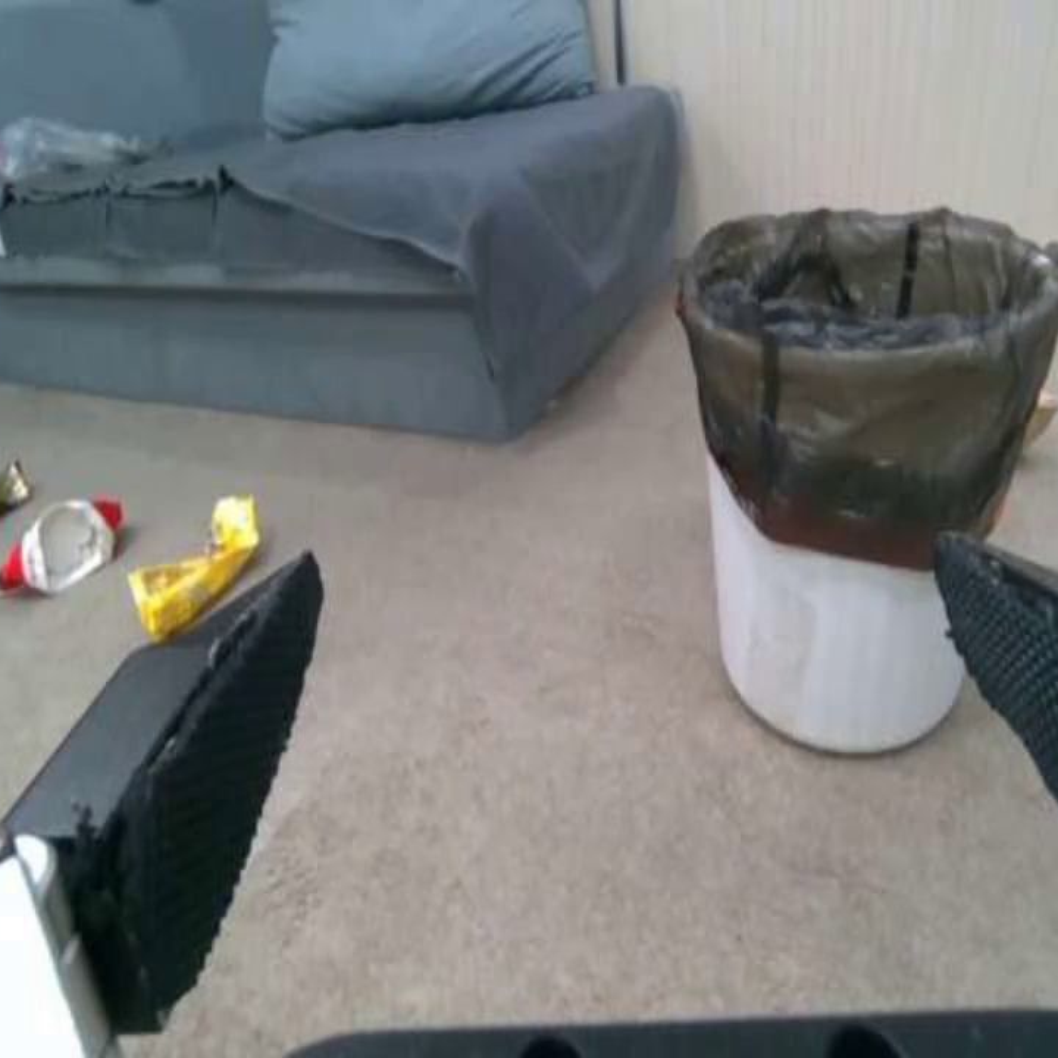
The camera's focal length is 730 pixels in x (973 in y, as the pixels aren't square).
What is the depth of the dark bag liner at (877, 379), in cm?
46.9
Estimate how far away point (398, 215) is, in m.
0.986
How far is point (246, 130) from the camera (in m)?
1.881
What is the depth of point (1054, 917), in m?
0.463
